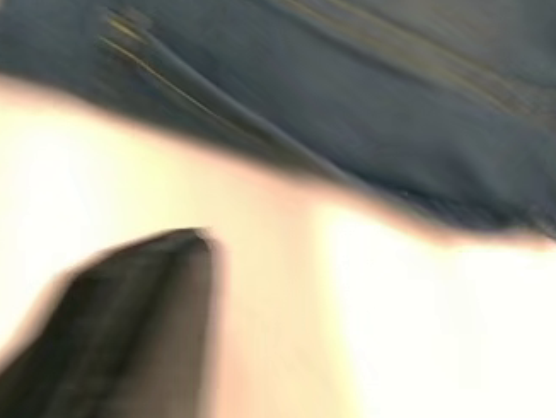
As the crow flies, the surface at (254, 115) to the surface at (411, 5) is 5.6 centimetres.
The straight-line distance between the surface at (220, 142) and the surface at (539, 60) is 9.3 centimetres.
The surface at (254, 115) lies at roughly 18.8 centimetres from the camera.
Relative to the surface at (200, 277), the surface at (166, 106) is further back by 9.8 centimetres.
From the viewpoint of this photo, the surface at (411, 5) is 19.1 centimetres away.
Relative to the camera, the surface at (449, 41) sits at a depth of 18.7 centimetres.
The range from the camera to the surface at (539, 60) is 18.3 centimetres.
